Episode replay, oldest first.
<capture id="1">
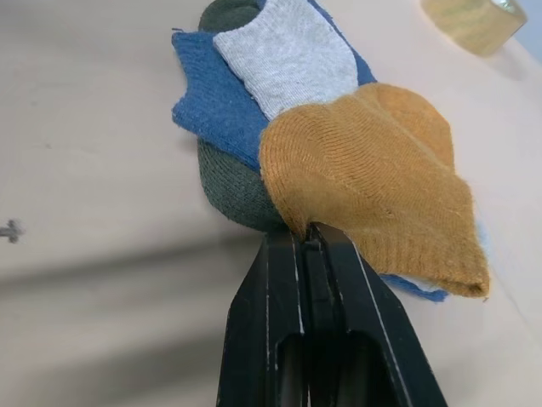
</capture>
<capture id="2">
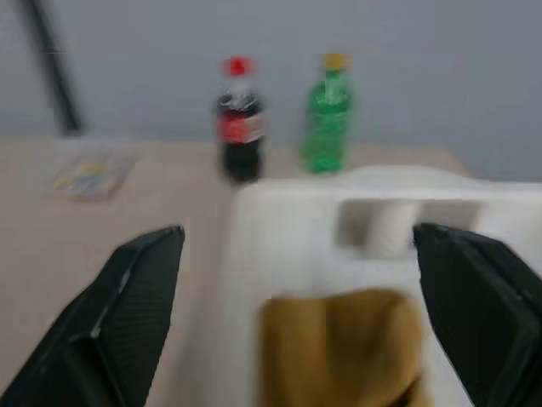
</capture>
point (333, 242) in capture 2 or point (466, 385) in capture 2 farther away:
Point (333, 242) in capture 2.
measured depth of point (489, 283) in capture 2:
0.066 m.
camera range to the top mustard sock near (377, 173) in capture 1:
0.123 m.
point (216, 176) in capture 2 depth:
0.477 m.
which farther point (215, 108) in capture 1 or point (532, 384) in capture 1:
Point (532, 384) in capture 1.
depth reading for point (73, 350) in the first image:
0.093 m.
